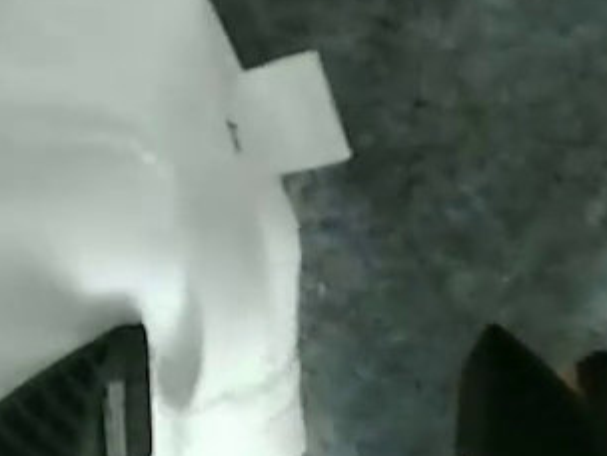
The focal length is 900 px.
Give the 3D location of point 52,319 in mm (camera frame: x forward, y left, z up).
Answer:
(140, 40, -15)

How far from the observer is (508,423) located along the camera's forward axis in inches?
5.08

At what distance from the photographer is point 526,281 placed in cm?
14.9

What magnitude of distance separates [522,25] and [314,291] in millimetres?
48

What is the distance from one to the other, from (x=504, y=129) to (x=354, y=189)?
0.023m

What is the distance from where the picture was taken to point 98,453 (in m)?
0.134

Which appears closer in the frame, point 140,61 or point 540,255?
point 140,61

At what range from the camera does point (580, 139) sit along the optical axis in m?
0.138

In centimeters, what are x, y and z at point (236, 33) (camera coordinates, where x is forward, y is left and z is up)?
(11.5, 0.9, 2.5)

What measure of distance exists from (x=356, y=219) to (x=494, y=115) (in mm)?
24

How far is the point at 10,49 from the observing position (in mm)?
116

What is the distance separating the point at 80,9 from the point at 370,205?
50 mm

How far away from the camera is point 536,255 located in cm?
14.7

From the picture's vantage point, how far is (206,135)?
126mm

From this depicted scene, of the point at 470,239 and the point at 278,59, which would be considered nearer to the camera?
the point at 278,59

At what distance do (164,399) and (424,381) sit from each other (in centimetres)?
4.3

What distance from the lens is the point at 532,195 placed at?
140mm

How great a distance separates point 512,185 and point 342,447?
0.053m

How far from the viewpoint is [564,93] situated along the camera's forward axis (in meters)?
0.133

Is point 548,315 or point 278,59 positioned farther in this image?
point 548,315

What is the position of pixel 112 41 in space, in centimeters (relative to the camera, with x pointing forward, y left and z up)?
(11.9, 2.6, 2.5)
